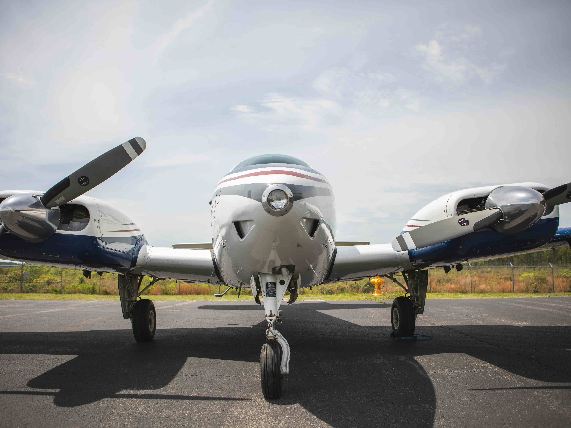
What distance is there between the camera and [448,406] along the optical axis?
3.81 meters

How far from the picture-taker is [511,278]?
26.4 metres

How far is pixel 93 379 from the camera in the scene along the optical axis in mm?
4645

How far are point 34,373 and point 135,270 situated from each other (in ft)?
7.93

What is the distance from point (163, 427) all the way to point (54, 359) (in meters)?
3.74

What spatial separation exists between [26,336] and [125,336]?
2205 millimetres

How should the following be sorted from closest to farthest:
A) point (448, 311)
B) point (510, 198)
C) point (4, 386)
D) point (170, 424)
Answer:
point (170, 424) → point (4, 386) → point (510, 198) → point (448, 311)

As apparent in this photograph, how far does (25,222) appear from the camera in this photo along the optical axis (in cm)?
518

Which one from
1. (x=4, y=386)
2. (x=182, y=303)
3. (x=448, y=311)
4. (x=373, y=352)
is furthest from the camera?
(x=182, y=303)

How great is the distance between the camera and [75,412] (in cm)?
351

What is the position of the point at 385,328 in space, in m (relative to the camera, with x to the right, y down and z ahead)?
(2.79, 3.21, 9.52)

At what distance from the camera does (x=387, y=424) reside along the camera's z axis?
3317 millimetres

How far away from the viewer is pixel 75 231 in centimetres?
582

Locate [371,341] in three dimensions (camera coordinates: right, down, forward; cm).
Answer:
(191, 284, 753)

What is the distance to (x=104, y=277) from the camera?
29.3 m

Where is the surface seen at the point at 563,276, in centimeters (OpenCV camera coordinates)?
(2259, 513, 2816)

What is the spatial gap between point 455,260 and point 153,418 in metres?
5.73

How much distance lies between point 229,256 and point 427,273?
5.36 meters

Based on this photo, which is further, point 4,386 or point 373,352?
point 373,352

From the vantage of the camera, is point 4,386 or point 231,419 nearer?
point 231,419

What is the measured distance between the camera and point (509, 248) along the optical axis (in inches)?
245

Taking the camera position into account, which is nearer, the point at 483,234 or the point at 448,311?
the point at 483,234

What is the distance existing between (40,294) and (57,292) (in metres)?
1.45
